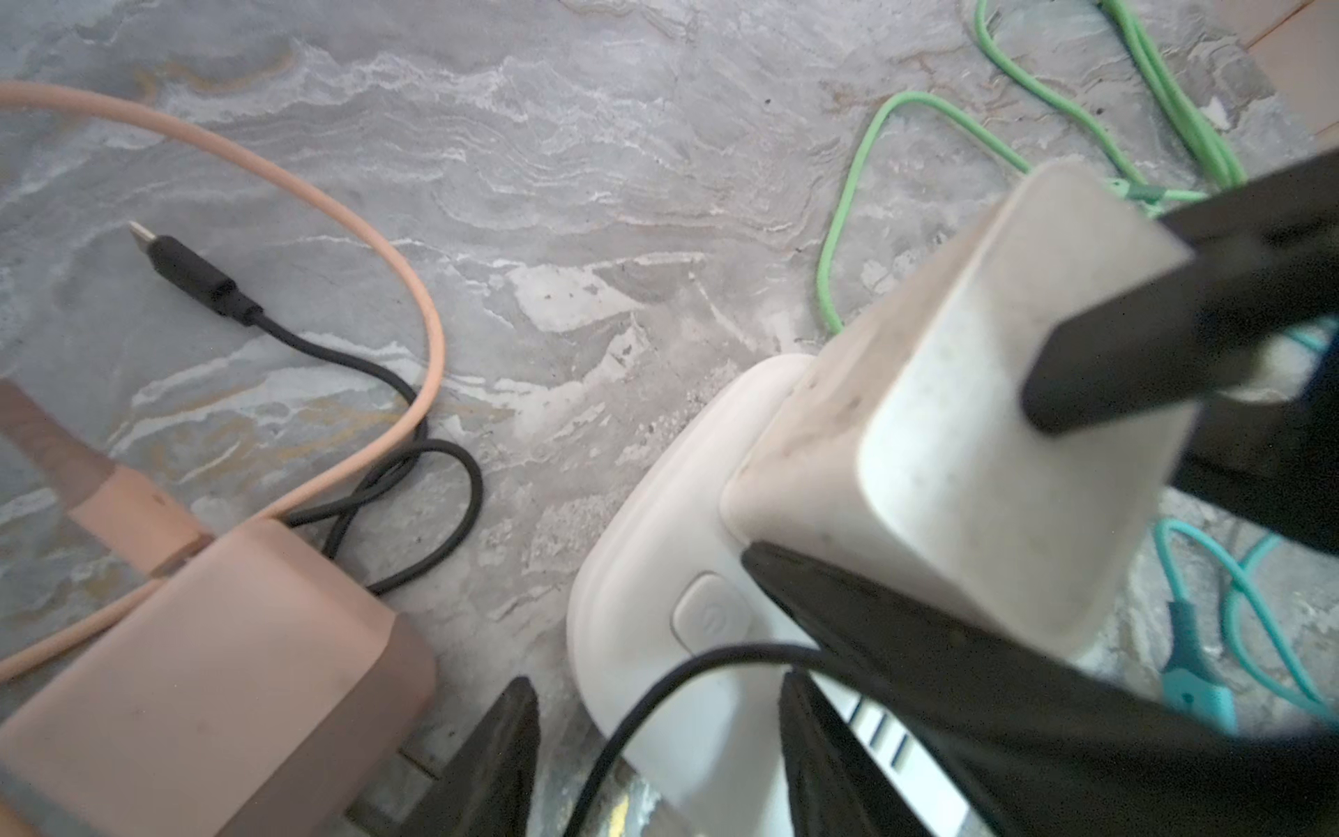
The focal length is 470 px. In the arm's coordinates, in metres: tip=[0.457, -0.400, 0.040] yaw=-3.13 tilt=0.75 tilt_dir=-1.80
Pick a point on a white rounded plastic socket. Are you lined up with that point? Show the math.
White rounded plastic socket: pixel (637, 572)
Where the gripper would land if it went straight down: (653, 700)
Gap right in the picture ≈ -0.004 m
Gap up in the picture ≈ 0.023 m
Picture right, in the arm's axes = (cos(yaw), sin(yaw)) = (cos(-3.13), sin(-3.13)) = (-1.000, -0.012)
Picture up, in the arm's axes = (-sin(yaw), cos(yaw)) = (0.012, -1.000)
Move = gap right × picture right + gap up × picture up = -0.004 × (-1.000, -0.012) + 0.023 × (0.012, -1.000) = (0.004, -0.023) m
Target = tip + move = (0.457, -0.400) + (0.004, -0.023) = (0.461, -0.423) m
Length of the move = √(0.004² + (-0.023)²) = 0.023 m
Lined up (within 0.02 m)? 0.023 ≥ 0.02, so no
